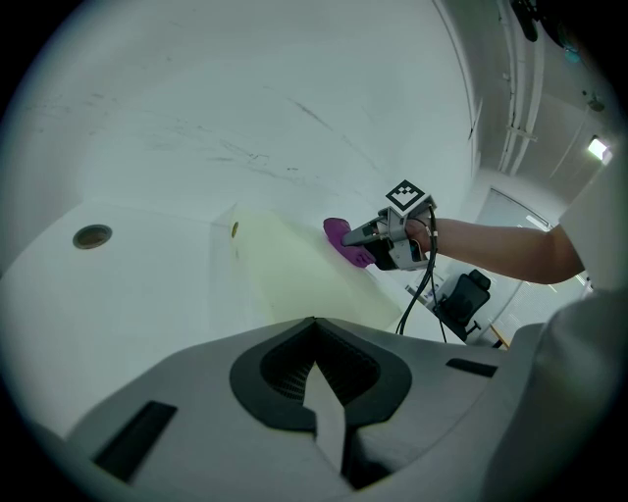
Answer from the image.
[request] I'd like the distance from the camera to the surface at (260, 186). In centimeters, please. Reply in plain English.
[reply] It's about 30.6 centimeters away.
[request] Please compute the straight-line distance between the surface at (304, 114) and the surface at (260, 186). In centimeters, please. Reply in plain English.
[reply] It's about 19.1 centimeters.
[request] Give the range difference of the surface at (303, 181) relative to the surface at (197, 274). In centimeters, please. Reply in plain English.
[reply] 17.2 centimeters.
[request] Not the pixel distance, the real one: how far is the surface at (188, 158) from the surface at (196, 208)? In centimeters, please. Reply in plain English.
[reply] 10.1 centimeters
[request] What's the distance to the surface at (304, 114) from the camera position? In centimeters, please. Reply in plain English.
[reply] 25.6 centimeters from the camera.
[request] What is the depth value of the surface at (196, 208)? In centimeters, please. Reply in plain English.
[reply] It's 25.5 centimeters away.
